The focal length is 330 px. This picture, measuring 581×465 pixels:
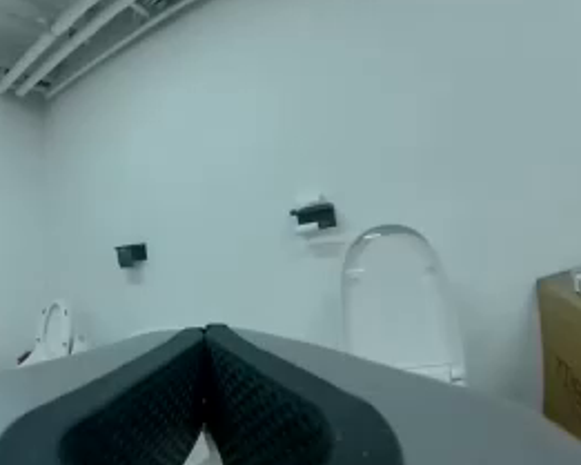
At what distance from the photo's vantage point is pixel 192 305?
1745 millimetres

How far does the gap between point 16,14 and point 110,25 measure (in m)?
0.712

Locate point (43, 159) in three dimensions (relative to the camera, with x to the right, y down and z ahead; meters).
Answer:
(-2.035, -0.552, 2.266)

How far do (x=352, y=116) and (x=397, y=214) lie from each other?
450 millimetres

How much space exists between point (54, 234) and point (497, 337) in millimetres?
2763

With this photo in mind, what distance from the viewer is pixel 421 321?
1.142 meters

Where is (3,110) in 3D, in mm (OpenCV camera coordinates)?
(-2238, -900, 1913)

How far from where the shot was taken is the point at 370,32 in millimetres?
1369

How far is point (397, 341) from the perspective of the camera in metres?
1.159

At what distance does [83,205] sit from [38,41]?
119.6 centimetres

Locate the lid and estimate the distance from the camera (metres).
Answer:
(395,299), 1.185 metres

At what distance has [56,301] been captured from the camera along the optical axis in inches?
68.17

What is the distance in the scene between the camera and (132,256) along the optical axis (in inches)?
71.09

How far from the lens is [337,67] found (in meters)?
1.429

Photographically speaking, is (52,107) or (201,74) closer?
(201,74)

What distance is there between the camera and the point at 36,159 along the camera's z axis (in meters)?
2.201

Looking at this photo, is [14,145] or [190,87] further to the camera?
[14,145]

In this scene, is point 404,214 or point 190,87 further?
point 190,87
